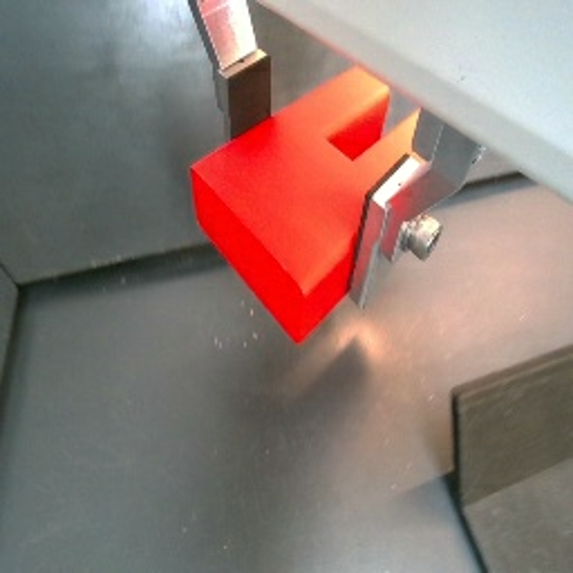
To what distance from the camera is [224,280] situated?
22.0 cm

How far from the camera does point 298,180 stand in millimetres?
142

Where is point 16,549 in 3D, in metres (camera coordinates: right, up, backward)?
(-0.111, -0.082, -0.147)

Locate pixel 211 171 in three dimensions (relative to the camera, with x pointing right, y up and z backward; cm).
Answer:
(-2.8, 3.6, -14.2)

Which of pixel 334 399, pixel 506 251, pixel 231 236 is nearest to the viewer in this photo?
pixel 231 236

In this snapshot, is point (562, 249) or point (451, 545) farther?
point (562, 249)

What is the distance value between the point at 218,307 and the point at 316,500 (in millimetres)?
98

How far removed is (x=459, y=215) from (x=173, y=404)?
0.220m

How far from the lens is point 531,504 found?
6.10 inches

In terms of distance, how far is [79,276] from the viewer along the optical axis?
0.218 m

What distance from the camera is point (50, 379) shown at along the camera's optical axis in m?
0.184

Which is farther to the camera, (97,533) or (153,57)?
(153,57)

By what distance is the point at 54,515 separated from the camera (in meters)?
0.153

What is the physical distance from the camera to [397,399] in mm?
185

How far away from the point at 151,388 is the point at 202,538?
6.3 centimetres

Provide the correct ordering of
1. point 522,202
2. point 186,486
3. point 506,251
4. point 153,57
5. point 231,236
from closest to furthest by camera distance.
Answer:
point 231,236 < point 186,486 < point 153,57 < point 506,251 < point 522,202

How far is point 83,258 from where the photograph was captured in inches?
8.18

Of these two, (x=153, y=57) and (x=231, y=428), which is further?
(x=153, y=57)

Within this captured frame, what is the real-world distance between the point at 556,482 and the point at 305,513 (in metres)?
0.116

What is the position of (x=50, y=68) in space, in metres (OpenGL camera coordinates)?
(-0.130, 0.094, -0.197)

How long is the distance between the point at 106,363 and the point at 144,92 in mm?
121

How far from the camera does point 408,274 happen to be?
22.8cm

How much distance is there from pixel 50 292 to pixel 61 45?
4.22 inches
